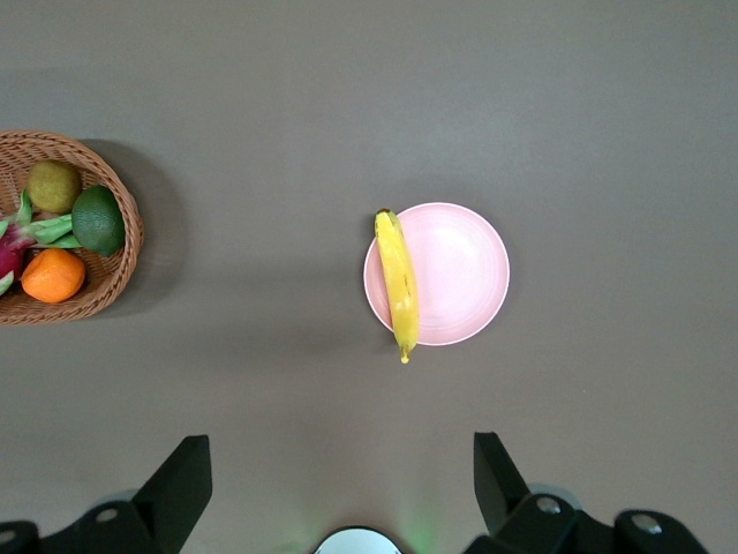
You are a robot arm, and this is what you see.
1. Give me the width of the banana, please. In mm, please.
The banana: about 39 mm.
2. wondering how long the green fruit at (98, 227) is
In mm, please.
around 84 mm
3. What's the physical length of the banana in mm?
That's around 182 mm.
